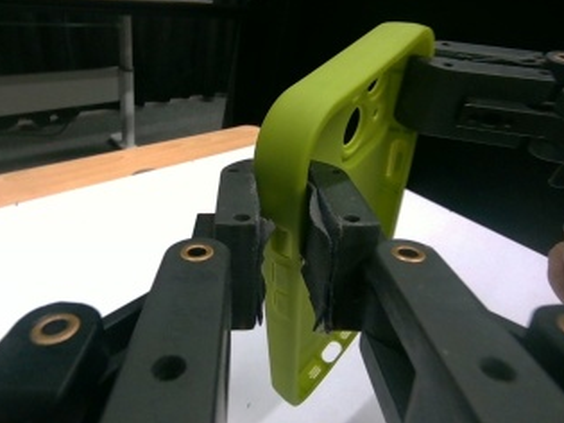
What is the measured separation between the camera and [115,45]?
1961 mm

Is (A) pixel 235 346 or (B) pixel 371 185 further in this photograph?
(A) pixel 235 346

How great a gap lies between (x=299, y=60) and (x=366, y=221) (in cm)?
150.4

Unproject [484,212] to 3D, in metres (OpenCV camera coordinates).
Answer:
(0.538, 0.002, 1.076)

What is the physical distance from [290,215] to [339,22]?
53.71 inches

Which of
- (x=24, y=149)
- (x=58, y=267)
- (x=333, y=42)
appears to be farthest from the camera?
(x=24, y=149)

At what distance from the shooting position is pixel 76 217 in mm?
346

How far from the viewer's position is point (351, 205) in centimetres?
8.7

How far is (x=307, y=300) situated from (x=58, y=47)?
212.2cm

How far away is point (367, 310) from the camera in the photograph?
8.4 cm

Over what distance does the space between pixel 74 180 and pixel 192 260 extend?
42.5 centimetres

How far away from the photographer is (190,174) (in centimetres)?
45.0

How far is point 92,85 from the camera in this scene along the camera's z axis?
1627mm

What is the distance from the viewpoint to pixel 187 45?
2.27 metres

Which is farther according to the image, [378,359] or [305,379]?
[305,379]

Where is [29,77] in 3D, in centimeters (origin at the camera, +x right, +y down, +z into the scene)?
(-99.5, -52.7, 145.1)

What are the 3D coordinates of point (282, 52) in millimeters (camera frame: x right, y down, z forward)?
(-3, -575, 1407)

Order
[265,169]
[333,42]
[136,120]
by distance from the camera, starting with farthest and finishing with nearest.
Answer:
[136,120] → [333,42] → [265,169]

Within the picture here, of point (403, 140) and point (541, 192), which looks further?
point (541, 192)

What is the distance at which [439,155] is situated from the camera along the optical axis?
112.1 cm

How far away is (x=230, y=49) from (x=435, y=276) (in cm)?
266.8

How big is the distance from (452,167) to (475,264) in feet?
2.53

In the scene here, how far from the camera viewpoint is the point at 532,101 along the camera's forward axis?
0.12m
